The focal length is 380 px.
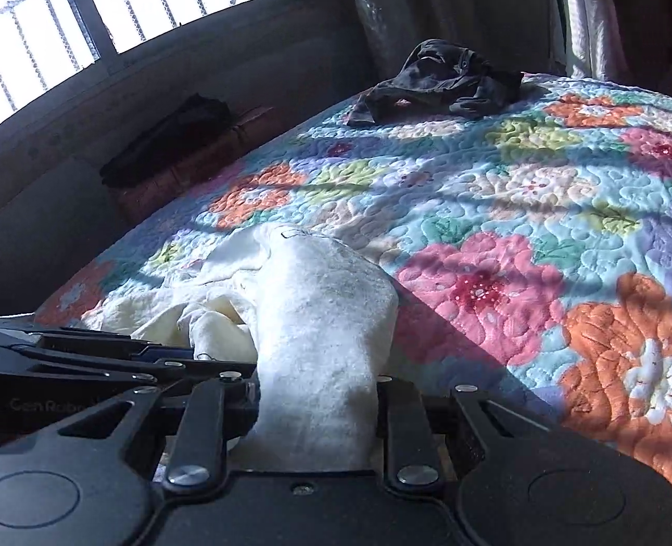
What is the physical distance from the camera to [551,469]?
0.179 ft

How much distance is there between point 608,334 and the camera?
23.6cm

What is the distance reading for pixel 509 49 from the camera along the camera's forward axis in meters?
1.098

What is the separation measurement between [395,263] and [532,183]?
0.665 ft

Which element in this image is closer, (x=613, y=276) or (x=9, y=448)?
(x=9, y=448)

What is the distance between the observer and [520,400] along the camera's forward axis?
22.7cm

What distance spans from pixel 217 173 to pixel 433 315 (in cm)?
56.8

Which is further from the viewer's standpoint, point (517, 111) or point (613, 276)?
point (517, 111)

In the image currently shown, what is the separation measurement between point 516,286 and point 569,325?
0.062m

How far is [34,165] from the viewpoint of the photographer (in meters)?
0.752

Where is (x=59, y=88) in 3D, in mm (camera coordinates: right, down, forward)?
(-714, -495, 742)

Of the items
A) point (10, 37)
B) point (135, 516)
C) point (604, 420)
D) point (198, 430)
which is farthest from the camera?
point (10, 37)

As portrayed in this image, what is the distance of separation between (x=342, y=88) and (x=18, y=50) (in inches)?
43.55

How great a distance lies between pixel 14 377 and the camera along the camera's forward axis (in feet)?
0.240

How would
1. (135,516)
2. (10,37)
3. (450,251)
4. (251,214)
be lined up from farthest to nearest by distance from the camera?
1. (10,37)
2. (251,214)
3. (450,251)
4. (135,516)

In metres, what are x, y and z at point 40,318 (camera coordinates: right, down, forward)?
(-0.521, 0.080, 0.540)

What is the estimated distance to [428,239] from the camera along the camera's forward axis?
1.283ft

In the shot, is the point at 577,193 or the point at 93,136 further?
the point at 93,136

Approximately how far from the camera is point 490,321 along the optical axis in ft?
0.945

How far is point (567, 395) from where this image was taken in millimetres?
214

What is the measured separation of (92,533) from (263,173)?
67.1 centimetres

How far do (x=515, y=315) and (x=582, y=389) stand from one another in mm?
85

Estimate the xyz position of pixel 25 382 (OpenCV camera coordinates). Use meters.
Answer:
(-0.081, 0.029, 0.075)
